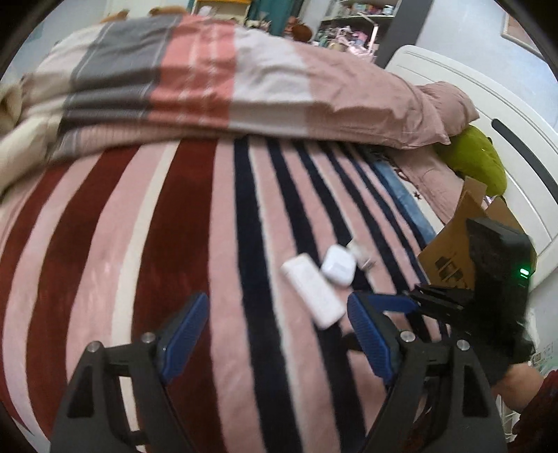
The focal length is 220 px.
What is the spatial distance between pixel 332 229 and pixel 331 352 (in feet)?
0.57

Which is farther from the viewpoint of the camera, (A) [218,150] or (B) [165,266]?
(A) [218,150]

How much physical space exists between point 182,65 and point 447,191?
2.233 feet

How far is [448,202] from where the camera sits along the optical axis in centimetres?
41.9

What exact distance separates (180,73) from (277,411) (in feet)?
1.65

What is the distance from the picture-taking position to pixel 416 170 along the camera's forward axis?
0.50 meters

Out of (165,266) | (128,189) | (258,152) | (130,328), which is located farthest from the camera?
(258,152)

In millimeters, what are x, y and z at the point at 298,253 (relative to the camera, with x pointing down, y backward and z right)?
(21, -258, 25)

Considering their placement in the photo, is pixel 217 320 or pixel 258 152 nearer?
pixel 217 320

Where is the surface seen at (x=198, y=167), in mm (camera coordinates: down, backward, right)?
(-109, -312, -127)

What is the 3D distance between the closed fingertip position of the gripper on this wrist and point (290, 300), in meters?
0.09

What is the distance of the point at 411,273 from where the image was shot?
29.1 centimetres

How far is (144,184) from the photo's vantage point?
25.7 centimetres

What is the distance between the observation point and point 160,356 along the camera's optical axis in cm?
6.2

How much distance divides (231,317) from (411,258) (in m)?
0.30

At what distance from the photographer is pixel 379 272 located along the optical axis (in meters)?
0.28

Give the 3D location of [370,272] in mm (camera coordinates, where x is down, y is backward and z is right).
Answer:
(50, -271, 127)

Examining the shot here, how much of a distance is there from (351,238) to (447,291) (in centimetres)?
16.1

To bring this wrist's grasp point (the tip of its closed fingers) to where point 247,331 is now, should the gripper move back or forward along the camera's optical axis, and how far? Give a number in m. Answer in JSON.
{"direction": "forward", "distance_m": 0.050}

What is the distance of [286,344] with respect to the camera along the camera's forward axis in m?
0.18

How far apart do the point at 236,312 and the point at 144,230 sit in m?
0.14

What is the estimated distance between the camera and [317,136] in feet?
1.40

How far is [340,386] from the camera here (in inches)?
6.49

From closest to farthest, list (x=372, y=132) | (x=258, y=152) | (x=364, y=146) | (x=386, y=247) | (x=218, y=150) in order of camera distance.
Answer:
(x=386, y=247) → (x=218, y=150) → (x=258, y=152) → (x=372, y=132) → (x=364, y=146)

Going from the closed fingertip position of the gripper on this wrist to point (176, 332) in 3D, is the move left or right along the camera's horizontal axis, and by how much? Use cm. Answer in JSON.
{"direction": "left", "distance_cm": 4.2}

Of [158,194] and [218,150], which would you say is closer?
[158,194]

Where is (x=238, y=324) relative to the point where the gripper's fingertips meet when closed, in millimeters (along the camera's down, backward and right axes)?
(47, -51, -36)
